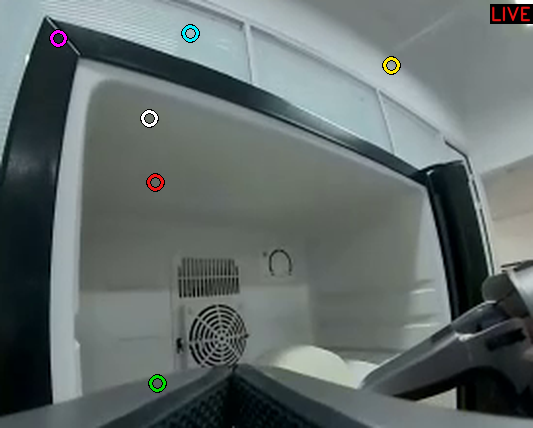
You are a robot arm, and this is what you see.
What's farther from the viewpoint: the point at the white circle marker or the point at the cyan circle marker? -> The point at the cyan circle marker lies farther out.
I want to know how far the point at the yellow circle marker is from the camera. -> Estimated at 93.8 in.
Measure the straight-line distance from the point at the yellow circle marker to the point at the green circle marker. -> I get 114.4 in.
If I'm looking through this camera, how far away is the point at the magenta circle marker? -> Approximately 4.0 in.
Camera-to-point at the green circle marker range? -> 3.3 in.
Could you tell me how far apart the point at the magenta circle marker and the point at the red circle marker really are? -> The distance is about 4.9 in.
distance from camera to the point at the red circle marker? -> It's about 8.4 in away.
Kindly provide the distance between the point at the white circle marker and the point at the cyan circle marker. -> Close to 48.9 in.
